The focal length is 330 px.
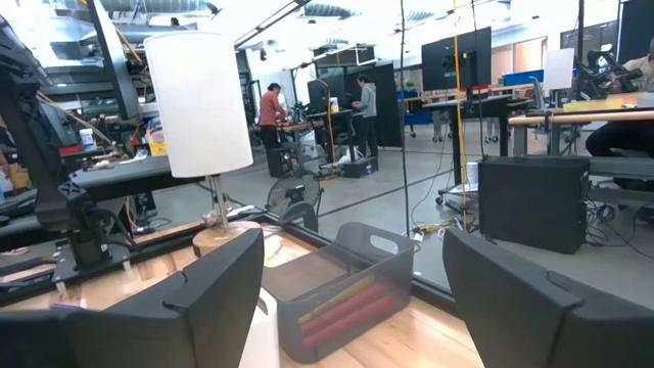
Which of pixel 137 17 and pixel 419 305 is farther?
pixel 137 17

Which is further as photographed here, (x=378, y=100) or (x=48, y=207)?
(x=378, y=100)

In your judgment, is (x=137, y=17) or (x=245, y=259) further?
(x=137, y=17)

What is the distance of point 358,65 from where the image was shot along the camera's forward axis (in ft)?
16.35

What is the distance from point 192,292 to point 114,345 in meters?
0.02

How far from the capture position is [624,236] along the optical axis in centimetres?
216.8

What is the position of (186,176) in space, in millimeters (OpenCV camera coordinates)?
(-261, -18, 616)

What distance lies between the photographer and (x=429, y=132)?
523.5 cm

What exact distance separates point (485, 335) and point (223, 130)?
595mm

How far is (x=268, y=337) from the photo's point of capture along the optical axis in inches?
12.48

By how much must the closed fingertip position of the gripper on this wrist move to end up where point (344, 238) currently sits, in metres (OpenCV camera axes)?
(0.019, 0.066, 0.423)

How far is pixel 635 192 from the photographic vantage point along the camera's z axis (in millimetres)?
2329

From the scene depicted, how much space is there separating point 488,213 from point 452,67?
112.7 centimetres

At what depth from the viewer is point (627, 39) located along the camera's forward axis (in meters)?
2.16

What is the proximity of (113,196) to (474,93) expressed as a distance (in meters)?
2.50

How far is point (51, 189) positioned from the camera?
1.891ft

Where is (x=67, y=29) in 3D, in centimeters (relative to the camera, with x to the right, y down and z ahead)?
(-343.7, -208.4, 436.7)

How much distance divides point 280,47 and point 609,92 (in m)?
4.17

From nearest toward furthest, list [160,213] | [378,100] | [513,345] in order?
[513,345]
[160,213]
[378,100]

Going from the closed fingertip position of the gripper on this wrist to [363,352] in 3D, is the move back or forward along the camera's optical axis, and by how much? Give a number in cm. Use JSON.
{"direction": "forward", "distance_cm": 25.3}

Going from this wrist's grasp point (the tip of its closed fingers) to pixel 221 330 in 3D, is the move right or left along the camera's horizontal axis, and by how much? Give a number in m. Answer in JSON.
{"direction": "left", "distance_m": 0.034}

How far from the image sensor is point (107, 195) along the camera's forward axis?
3.020ft

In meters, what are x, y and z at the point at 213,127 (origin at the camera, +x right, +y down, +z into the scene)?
(-0.207, -0.107, 0.605)

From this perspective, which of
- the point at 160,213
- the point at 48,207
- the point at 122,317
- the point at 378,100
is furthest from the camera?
the point at 378,100

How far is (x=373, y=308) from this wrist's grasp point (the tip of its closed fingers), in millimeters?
313

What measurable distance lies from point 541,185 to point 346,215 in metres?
1.64

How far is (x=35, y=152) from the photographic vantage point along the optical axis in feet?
1.82
